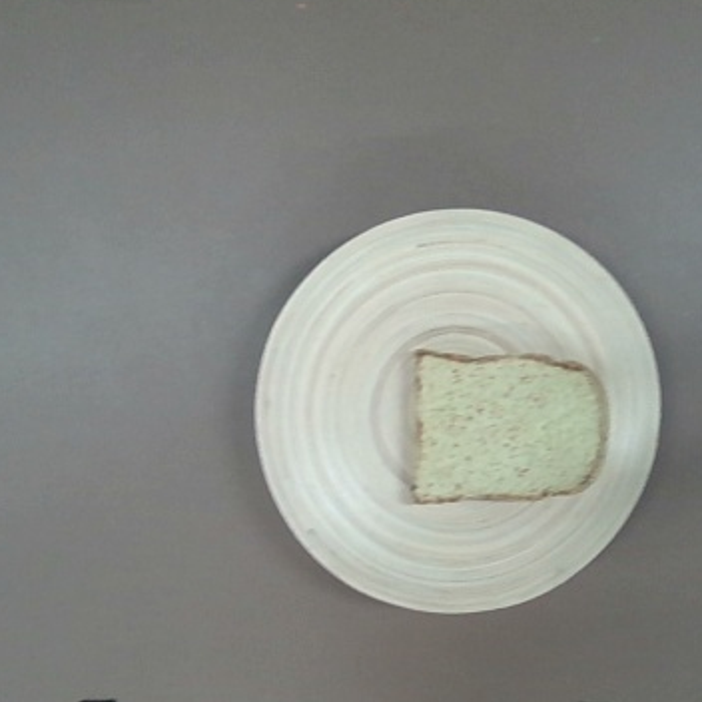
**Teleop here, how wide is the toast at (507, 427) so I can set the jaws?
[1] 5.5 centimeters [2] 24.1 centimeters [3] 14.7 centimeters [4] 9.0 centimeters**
3

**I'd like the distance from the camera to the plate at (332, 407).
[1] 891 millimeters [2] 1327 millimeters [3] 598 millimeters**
3

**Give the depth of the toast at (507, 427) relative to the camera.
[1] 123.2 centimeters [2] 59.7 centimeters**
2

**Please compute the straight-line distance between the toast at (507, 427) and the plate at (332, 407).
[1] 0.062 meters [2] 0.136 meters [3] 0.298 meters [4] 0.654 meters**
2

